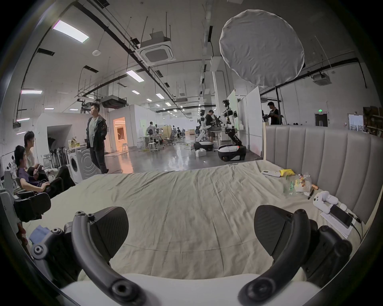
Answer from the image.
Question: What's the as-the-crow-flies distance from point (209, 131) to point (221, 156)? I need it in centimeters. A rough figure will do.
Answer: About 160 cm apart.

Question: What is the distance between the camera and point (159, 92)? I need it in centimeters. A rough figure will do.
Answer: Close to 669 cm.

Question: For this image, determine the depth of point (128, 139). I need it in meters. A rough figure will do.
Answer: Roughly 6.51 m.

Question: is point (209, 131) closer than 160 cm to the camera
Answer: no

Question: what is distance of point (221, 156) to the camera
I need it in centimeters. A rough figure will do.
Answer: Its depth is about 275 cm.

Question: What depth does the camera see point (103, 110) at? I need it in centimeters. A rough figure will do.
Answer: I'd estimate 566 cm.

